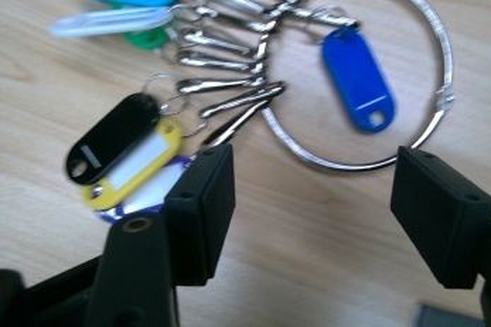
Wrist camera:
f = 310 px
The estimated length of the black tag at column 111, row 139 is 1.8 inches.
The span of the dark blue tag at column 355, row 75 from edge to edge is 0.8 inches.
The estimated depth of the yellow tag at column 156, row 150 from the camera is 5.0 inches.
